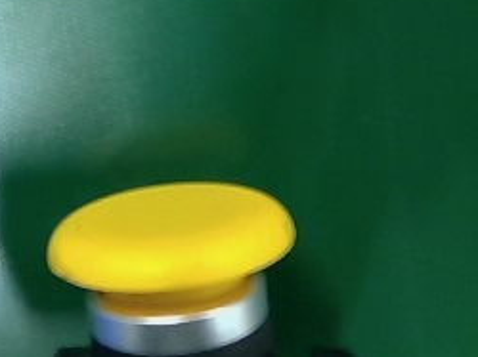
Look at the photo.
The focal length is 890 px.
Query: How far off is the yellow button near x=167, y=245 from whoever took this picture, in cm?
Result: 14.2 cm
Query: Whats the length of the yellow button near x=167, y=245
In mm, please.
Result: 42 mm
